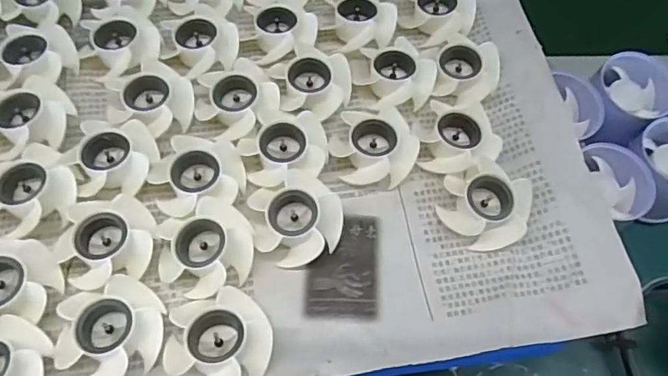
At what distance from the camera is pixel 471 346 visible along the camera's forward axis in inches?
8.86

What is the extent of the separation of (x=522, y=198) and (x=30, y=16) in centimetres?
28.7

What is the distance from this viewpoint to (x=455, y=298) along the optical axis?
0.784 ft

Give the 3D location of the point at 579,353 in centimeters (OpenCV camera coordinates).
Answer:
(15.1, 10.2, 31.9)

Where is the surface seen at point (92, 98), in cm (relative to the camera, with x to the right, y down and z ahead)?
(-13.1, -4.9, 28.0)

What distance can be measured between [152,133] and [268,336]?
4.70 inches

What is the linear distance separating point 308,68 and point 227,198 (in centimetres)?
8.5

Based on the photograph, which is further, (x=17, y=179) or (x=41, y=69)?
(x=41, y=69)

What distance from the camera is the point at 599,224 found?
0.244m

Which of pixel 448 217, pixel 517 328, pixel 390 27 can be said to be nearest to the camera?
pixel 517 328

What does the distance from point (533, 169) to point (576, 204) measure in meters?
0.027

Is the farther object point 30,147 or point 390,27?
point 390,27

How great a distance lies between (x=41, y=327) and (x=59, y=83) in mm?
127

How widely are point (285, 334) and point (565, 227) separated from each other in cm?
14.2

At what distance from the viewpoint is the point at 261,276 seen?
0.243 meters

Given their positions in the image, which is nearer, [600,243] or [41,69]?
[600,243]

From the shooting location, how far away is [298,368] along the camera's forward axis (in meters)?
0.219

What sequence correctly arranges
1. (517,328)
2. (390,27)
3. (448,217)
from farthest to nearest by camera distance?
(390,27) → (448,217) → (517,328)

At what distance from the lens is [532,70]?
0.928ft

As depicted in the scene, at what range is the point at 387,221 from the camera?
0.257 meters

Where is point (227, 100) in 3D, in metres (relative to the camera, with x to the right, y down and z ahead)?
(-0.056, -0.046, 0.273)

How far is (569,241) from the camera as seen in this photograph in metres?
0.246

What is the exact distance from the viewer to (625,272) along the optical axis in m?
0.235
